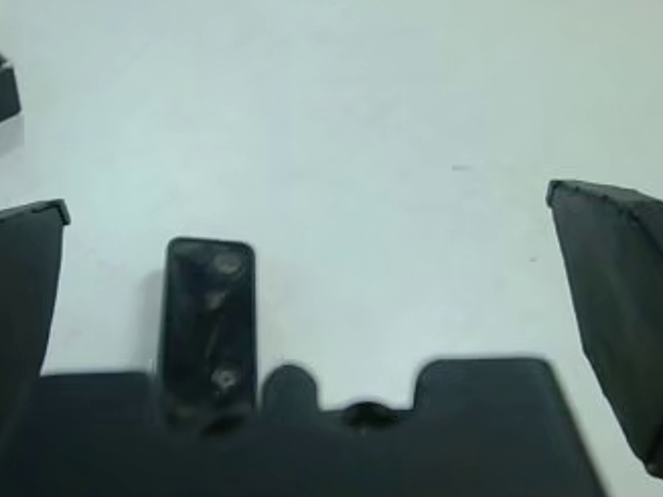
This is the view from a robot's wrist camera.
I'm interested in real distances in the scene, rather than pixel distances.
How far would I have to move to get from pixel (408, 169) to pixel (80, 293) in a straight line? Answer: Roughly 5.4 in in a straight line.
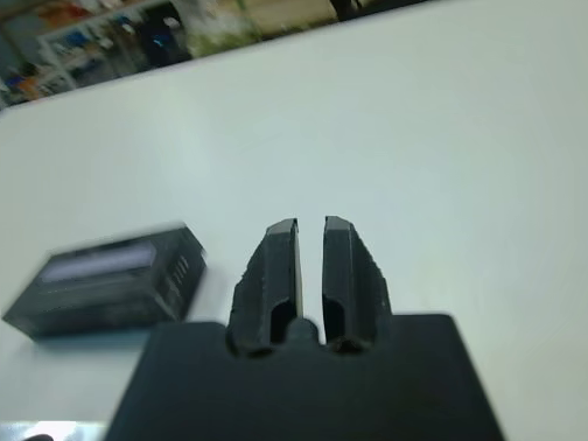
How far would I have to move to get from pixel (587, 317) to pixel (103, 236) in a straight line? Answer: Roughly 13.1 in in a straight line.
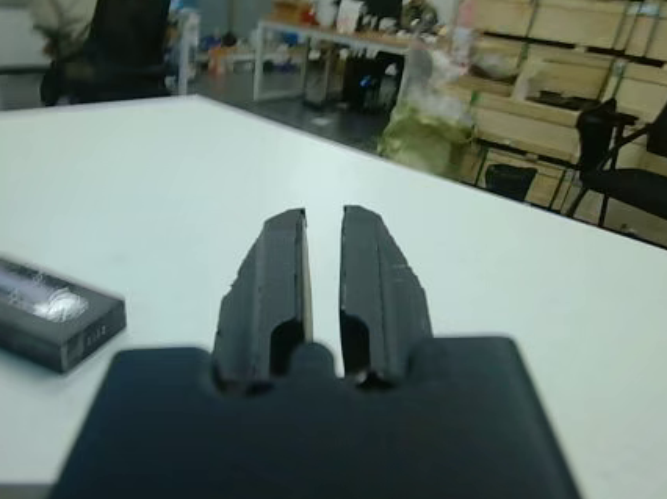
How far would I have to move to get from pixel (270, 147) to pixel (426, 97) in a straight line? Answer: Roughly 84.7 in in a straight line.
